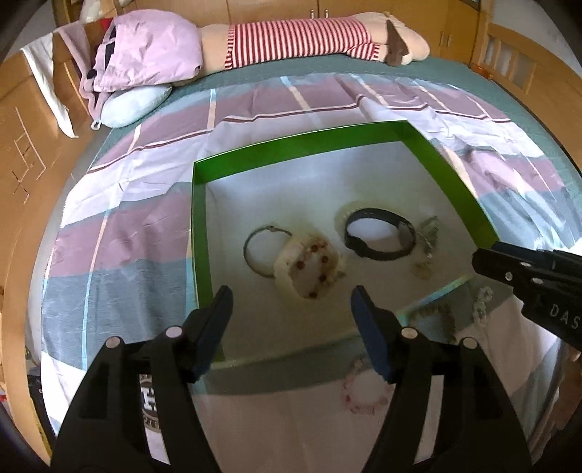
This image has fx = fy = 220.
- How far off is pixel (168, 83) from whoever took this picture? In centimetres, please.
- 48.4 centimetres.
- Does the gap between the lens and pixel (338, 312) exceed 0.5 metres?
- No.
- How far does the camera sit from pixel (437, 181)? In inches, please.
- 8.9 inches.
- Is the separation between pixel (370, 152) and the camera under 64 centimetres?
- Yes.
